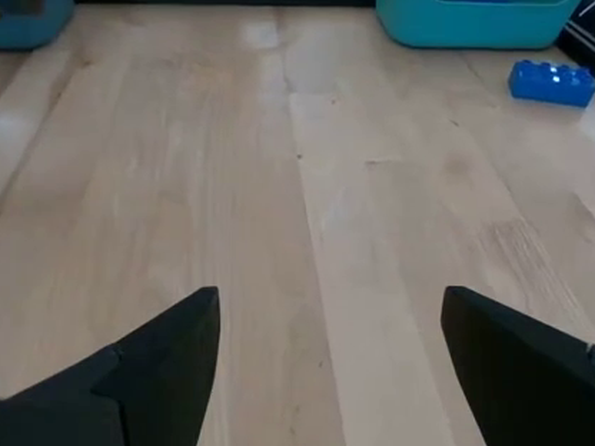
[request] Which one is closer up, the spot at pixel [574, 160] or the blue block at [552, 80]?
[reply] The spot at pixel [574, 160].
[request] Out of the spot at pixel [411, 192] and the spot at pixel [233, 266], which one is the farther away?
[reply] The spot at pixel [411, 192].
[request] What is the direct line distance between the blue block at [552, 80] and the bench at [371, 180]? [meters] No need to be exact.
[reply] Approx. 0.21 metres.
[request] Distance of the spot at pixel [411, 192] relative to the spot at pixel [574, 160]? [meters] No need to be exact.
[reply] Approx. 0.14 metres.
[request] Q: distance between the spot at pixel [394, 380] and the spot at pixel [12, 260]? [meters] No need to be exact.
[reply] Approx. 0.20 metres.
[request] What's the camera's distance to the bench at [371, 180]? [meters] No need to be exact.
[reply] Approx. 0.31 metres.
[request] I need to know which of the spot at pixel [343, 396] and the spot at pixel [12, 260] is farther from the camera.
[reply] The spot at pixel [12, 260].
[request] I'm wondering how far the spot at pixel [233, 266] is from the spot at pixel [87, 346]. [meters] No need to be exact.
[reply] Approx. 0.08 metres.
